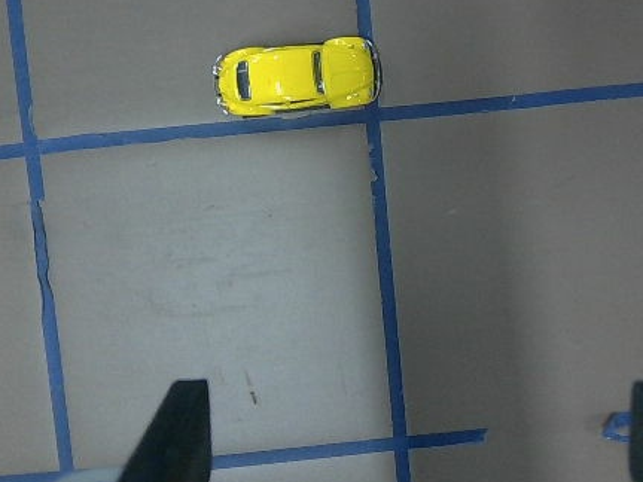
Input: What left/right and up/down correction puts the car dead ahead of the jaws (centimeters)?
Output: left by 3.4 cm and up by 7.4 cm
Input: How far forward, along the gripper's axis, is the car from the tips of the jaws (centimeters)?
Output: around 30.9 cm
